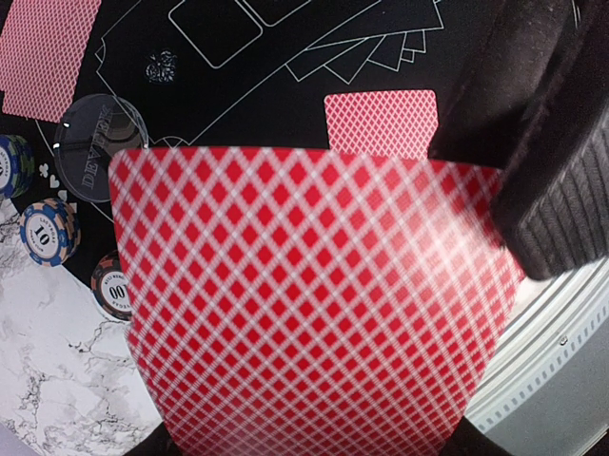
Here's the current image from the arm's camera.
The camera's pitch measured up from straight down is 17 degrees.
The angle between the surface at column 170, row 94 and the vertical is 90 degrees.
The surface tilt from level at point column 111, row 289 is 1 degree.
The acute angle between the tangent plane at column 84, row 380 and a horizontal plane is 0 degrees.
